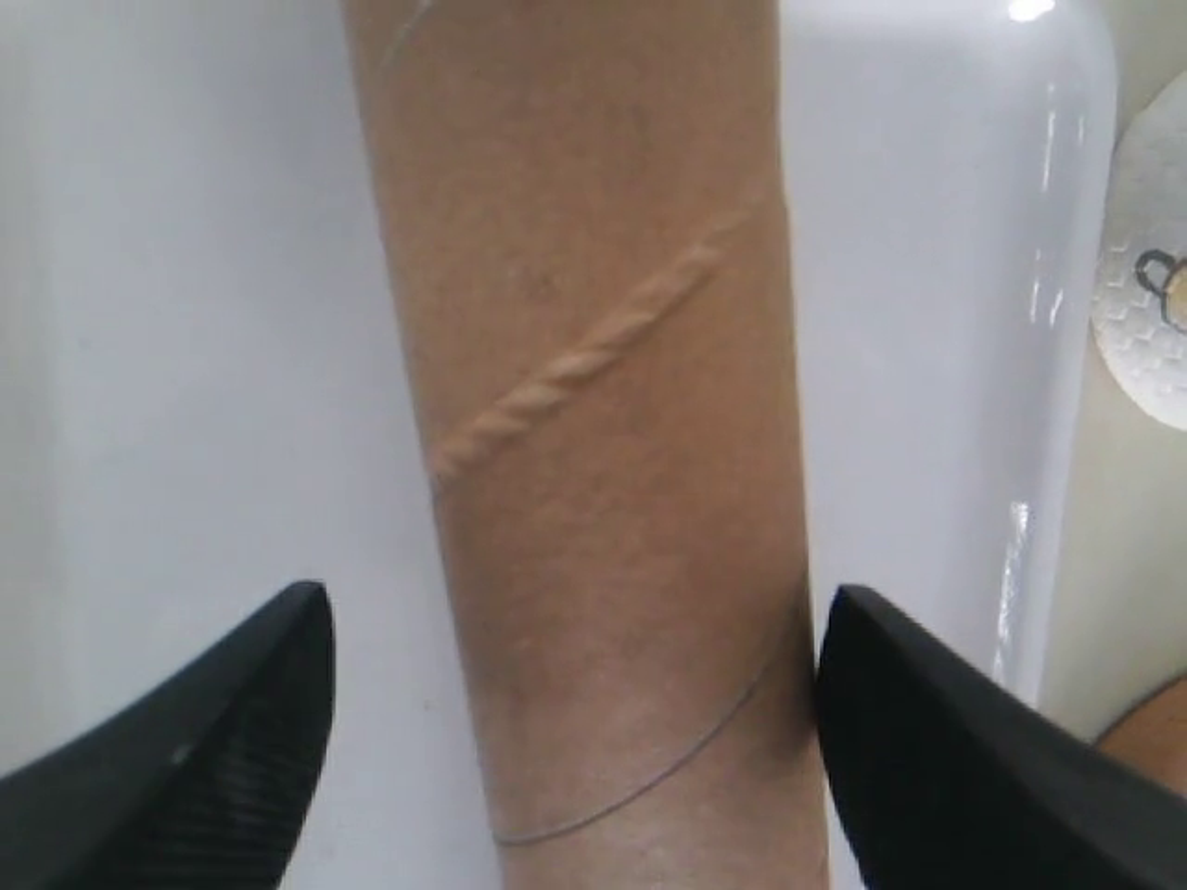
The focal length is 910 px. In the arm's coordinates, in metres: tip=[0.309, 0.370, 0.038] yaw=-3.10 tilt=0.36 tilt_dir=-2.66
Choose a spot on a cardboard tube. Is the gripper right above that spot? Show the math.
Cardboard tube: at (575, 152)
Going straight down, the gripper lands at: (586, 651)
Error right in the picture ≈ -0.006 m
Error up in the picture ≈ 0.062 m
Picture right, in the arm's axes = (cos(yaw), sin(yaw)) = (cos(-3.10), sin(-3.10)) = (-0.999, -0.042)
Picture up, in the arm's axes = (-sin(yaw), cos(yaw)) = (0.042, -0.999)
Move = error right × picture right + error up × picture up = -0.006 × (-0.999, -0.042) + 0.062 × (0.042, -0.999) = (0.009, -0.062) m
New position = tip + move = (0.309, 0.370) + (0.009, -0.062) = (0.318, 0.308) m
Distance to move = √(0.009² + (-0.062)²) = 0.063 m
Lined up (within 0.02 m)? 0.063 ≥ 0.02, so no
